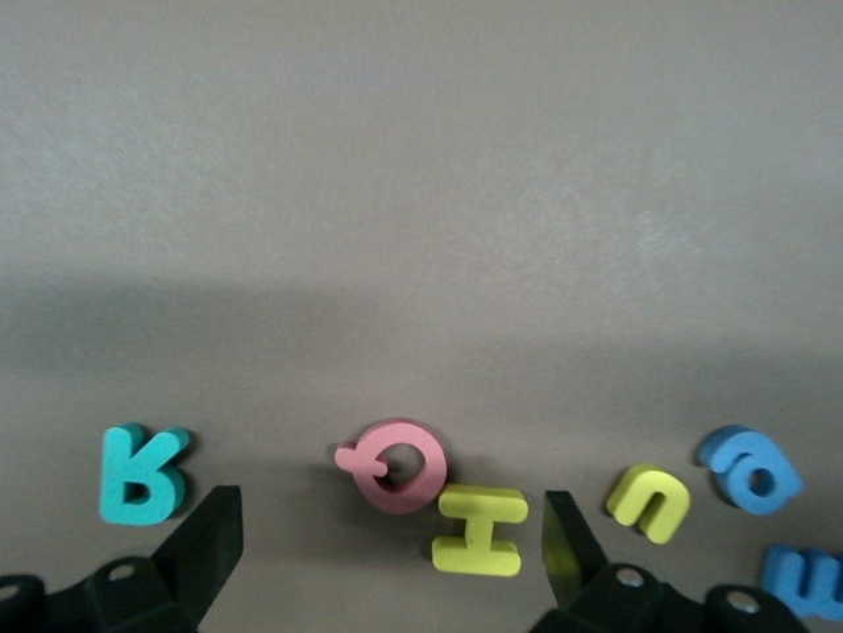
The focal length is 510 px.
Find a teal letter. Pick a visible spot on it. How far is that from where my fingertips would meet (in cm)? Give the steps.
Where the fingertips would meet: at (393, 515), depth ≈ 16.4 cm
Teal letter: at (133, 464), depth ≈ 17.2 cm
Ahead = object depth - fingertip depth = 17.2 - 16.4 = 0.8 cm
Right of the fingertips ≈ -8.9 cm
Down from the fingertips ≈ -1.4 cm
Total distance = √(ahead² + right² + down²) = √(0.8² + (-8.9)² + (-1.4)²) = 9.0 cm
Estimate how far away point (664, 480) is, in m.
0.180
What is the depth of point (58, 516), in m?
0.180
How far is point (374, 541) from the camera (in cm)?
18.6
